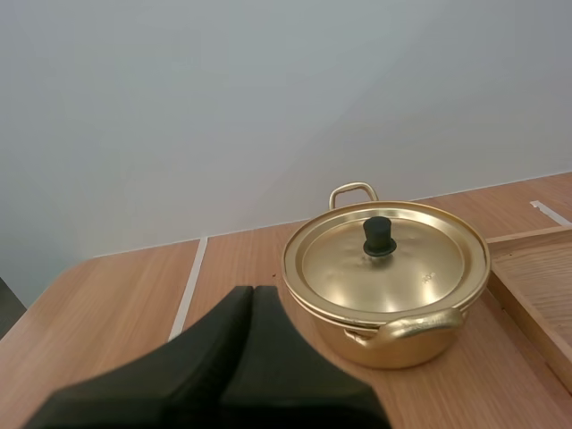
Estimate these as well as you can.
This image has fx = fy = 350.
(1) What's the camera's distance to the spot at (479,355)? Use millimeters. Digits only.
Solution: 276
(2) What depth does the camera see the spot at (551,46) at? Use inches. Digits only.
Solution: 16.3
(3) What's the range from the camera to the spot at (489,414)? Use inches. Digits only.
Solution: 9.3
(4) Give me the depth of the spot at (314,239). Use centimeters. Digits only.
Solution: 34.2
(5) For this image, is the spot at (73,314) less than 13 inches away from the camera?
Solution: No.
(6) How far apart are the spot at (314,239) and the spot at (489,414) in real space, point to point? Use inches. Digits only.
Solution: 7.5
